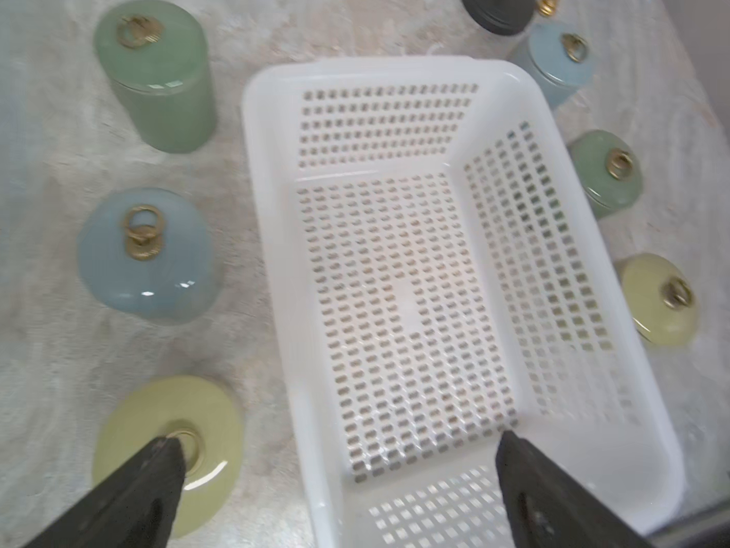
Operator: If the arm must stay on the far side of the green canister @ (151, 45) from the blue-grey canister @ (552, 53), which side of the green canister @ (151, 45) should it be on, left or right?
Robot: left
Operator: An arm moving in from the image's left side grabs the first object it reaches horizontally. Which is it, the blue-grey canister @ (552, 53) or the tea canister @ (147, 270)?
Robot: the tea canister
Operator: If you covered the left half of this photo with your hand, would most of the tea canister @ (147, 270) still be visible?
Robot: no
